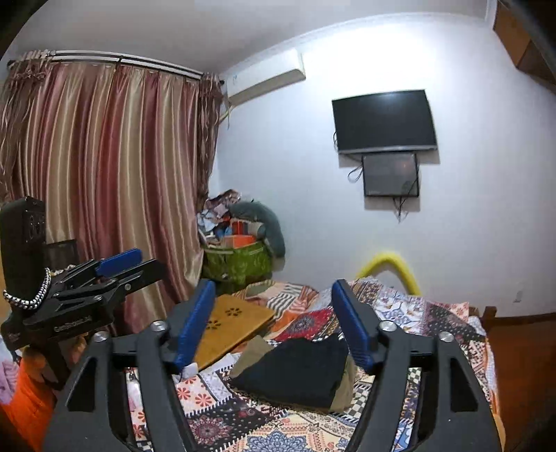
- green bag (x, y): x=239, y=260
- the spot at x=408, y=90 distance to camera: 1.01 m
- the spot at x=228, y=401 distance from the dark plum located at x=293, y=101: can't see any dark plum
